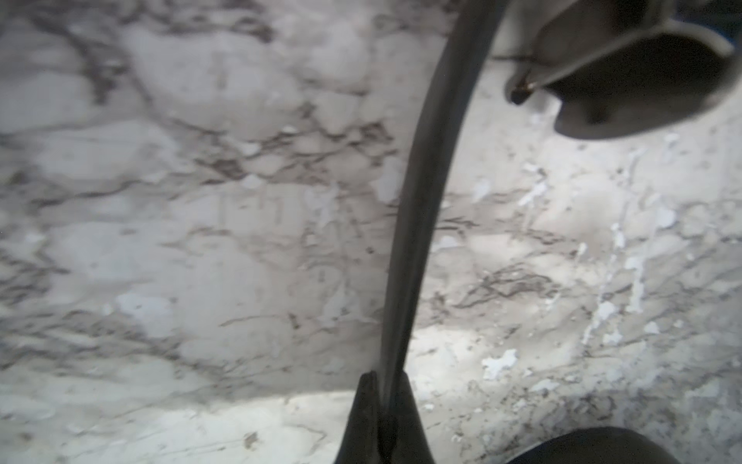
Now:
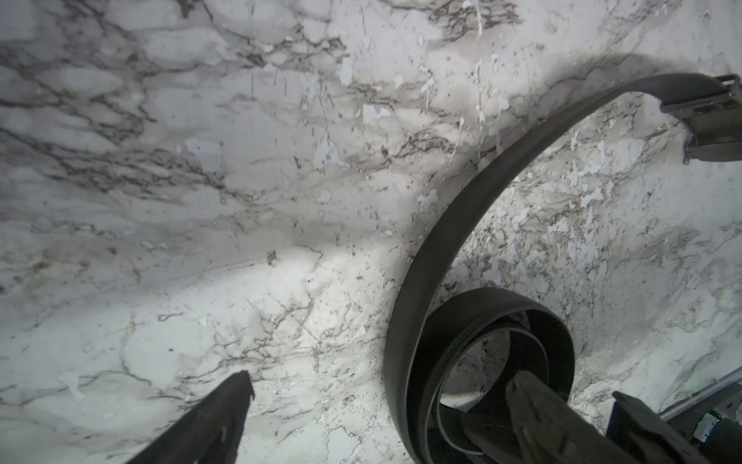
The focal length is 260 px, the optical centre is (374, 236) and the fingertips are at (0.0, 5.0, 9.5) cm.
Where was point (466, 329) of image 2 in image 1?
out of view
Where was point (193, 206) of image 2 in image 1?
[134, 382]
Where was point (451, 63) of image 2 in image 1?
[585, 155]
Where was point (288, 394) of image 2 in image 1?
out of view
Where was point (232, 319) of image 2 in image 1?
out of view
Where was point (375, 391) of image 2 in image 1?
out of view
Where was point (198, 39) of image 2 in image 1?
[127, 140]
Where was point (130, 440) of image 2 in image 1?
out of view
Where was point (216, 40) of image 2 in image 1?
[158, 141]
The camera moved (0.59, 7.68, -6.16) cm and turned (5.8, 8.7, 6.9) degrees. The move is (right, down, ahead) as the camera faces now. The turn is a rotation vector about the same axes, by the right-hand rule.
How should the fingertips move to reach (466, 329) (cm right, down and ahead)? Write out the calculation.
Same point in image 1: out of view, so can't triangulate
Depth by eye ~ 15.2 cm
Right of the camera ~ 5.4 cm
Down from the camera ~ 5.1 cm
Offset = (right, down, depth) - fingertips = (5.4, 5.1, 15.2) - (0.0, 5.0, 9.5) = (5.4, 0.1, 5.7) cm
If I closed now, would that point be between the fingertips? no
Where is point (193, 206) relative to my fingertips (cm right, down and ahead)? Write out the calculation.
Same point in image 1: (134, 382)
Lens distortion: small
Without the rotation = (134, 382) rotated by (-5.8, -8.7, -6.9) degrees = (51, 489)
Shift in y = 489 - 206 = 283 px
Pixels from centre = 489 - 236 = 253 px
Depth = (focal length * move down - pixels from centre * move ahead) / shift = (260 * 7.68 - 253 * (-6.16)) / 283 = (1996.8 - (-1558.48)) / 283 = 3555.28 / 283 = 12.6 cm
Right of the camera = (x - centre x) * depth / focal length = (193 - 374) * 12.6 / 260 = -8.8 cm
Down from the camera = (y - centre y) * depth / focal length = (206 - 236) * 12.6 / 260 = -1.5 cm
Offset = (right, down, depth) - fingertips = (-8.8, -1.5, 12.6) - (0.0, 5.0, 9.5) = (-8.8, -6.5, 3.1) cm
If I closed now, would that point be between the fingertips? no
